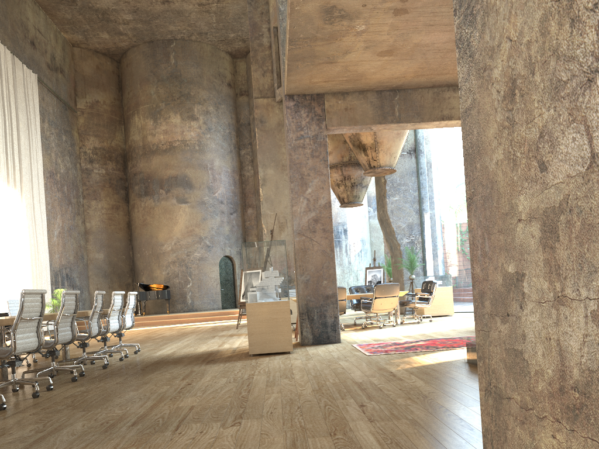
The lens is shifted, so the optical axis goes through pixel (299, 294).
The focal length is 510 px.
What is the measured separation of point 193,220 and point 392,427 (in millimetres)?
19218

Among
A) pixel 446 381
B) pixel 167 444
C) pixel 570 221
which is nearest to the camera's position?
pixel 570 221

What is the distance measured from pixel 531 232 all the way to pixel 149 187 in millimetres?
21830

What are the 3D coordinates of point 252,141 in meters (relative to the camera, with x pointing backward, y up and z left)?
(-23.05, 6.85, 2.11)

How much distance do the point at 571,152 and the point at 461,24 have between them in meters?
0.61

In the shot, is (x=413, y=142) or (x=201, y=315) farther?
(x=201, y=315)

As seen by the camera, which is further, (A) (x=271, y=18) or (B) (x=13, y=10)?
(B) (x=13, y=10)

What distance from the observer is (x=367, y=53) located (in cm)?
666

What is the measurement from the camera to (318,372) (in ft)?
17.1

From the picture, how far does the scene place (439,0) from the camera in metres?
5.53

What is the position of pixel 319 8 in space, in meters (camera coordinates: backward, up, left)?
(-5.52, 3.07, -0.22)

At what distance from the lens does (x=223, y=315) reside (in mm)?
18811

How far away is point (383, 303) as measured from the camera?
33.3 ft

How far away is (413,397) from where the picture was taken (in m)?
3.73

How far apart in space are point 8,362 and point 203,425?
2717mm

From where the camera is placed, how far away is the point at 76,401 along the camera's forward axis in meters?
4.50

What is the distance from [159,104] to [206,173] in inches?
132

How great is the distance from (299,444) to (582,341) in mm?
2098

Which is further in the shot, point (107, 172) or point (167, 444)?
point (107, 172)

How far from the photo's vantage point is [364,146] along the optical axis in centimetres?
1232

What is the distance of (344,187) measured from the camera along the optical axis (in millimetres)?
16951

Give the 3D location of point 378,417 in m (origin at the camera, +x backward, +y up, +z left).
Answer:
(-3.23, -0.77, -0.49)

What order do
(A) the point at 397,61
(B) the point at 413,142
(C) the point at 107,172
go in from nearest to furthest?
1. (A) the point at 397,61
2. (B) the point at 413,142
3. (C) the point at 107,172
